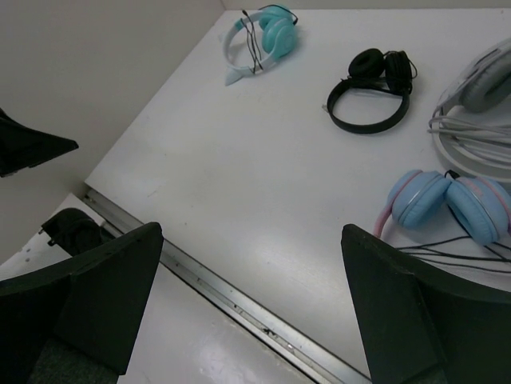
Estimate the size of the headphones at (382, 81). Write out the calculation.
Real size ~ 16.5 cm
Edges: (348, 131), (403, 51)
Apparent size = sqrt((403 - 348)**2 + (131 - 51)**2) = 97 px
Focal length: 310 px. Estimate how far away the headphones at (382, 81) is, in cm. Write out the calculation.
Distance from the camera = focal length * real size / apparent size = 310 * 16.5 / 97 = 52.7 cm
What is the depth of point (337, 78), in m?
0.665
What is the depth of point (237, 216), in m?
0.588
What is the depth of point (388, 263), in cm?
9.4
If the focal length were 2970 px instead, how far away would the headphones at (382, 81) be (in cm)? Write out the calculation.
Distance from the camera = focal length * real size / apparent size = 2970 * 16.5 / 97 = 505.2 cm
